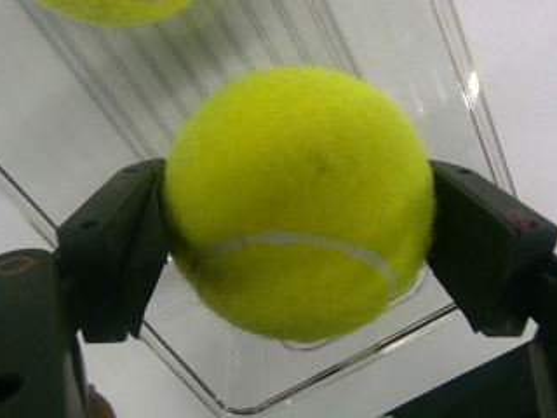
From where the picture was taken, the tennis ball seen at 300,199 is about 84 mm away.
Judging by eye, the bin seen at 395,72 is 167 mm from the camera.
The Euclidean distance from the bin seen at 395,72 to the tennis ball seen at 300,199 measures 112 mm.
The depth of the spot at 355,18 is 158 mm.
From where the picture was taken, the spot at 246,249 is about 88 mm away.
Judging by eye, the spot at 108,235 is 72 mm from the camera.
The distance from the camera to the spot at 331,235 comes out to 85 mm.
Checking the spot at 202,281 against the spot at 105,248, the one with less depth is the spot at 105,248.
